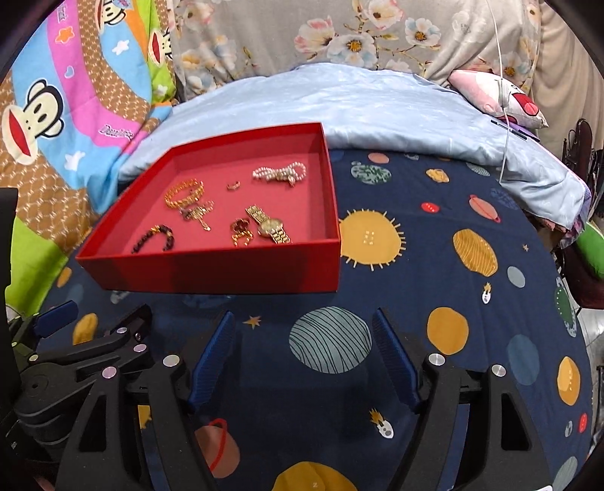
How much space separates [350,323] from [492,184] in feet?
1.056

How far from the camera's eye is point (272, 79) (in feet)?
2.552

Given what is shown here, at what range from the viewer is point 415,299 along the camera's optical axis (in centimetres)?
15.1

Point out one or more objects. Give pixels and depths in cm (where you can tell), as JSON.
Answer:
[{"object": "small ring", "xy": [233, 185]}, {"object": "gold chain bracelet", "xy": [181, 195]}, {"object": "pink plush", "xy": [475, 84]}, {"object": "pale blue quilt", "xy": [340, 102], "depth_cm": 44.3}, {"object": "dark bead bracelet", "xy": [153, 238]}, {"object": "gold watch", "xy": [270, 227], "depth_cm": 20.2}]

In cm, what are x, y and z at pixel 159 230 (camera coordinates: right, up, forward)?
(-16.4, 2.7, 22.9)

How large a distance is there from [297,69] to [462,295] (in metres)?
1.091

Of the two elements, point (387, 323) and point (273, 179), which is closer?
point (387, 323)

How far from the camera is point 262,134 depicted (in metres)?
0.299

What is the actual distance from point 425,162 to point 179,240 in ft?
1.123

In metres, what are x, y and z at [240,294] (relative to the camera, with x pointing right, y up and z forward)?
(-0.046, -0.029, 0.164)

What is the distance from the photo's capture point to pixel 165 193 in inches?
11.46

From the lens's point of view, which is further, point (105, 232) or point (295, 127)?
point (295, 127)

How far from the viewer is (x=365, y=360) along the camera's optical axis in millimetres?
126

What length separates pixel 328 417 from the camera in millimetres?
106

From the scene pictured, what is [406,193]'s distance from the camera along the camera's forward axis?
9.42 inches

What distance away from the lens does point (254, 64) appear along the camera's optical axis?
0.791m

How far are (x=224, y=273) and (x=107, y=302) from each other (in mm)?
150

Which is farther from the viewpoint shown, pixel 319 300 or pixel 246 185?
pixel 246 185
